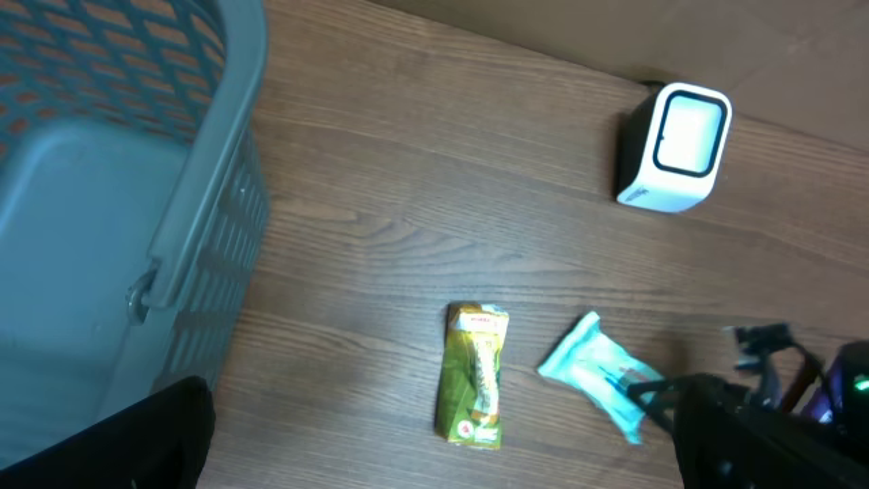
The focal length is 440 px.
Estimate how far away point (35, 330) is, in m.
0.394
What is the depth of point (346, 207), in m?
0.473
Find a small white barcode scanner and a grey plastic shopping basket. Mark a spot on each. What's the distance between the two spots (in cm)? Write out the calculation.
Small white barcode scanner: pixel (674, 131), depth ~ 46.5 cm
Grey plastic shopping basket: pixel (133, 198), depth ~ 42.4 cm
Difference across the image ~ 55.1 cm
Depth difference = 46.5 - 42.4 = 4.1 cm
Total distance = sqrt(difference across the image**2 + depth difference**2) = sqrt(55.1**2 + 4.1**2) = 55.3 cm
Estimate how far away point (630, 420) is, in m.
0.445
